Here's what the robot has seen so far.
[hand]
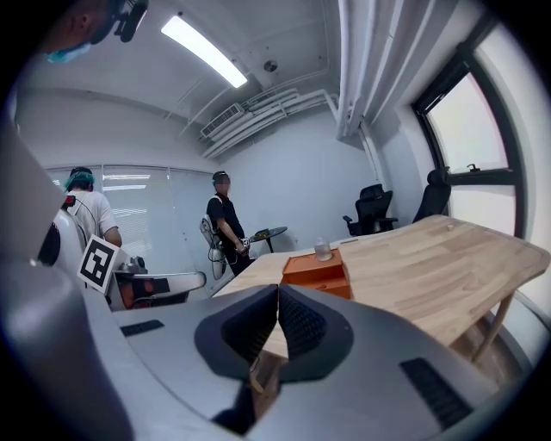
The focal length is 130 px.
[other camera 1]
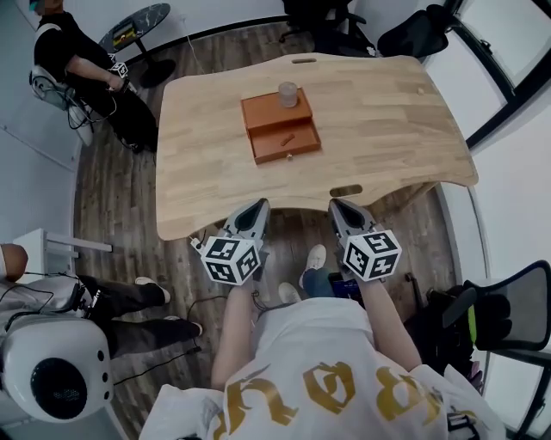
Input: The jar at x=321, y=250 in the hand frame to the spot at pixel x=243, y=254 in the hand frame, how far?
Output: 1.00 m
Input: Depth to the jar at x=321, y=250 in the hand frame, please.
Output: 0.51 m
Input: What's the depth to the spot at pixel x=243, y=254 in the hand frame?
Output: 1.31 m
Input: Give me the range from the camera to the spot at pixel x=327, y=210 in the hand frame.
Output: 2.31 m
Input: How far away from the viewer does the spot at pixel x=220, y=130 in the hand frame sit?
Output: 2.11 m
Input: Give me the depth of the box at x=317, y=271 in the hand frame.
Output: 0.47 m
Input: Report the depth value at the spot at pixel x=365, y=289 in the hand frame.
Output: 0.35 m
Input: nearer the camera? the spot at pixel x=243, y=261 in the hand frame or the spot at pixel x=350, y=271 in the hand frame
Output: the spot at pixel x=350, y=271 in the hand frame
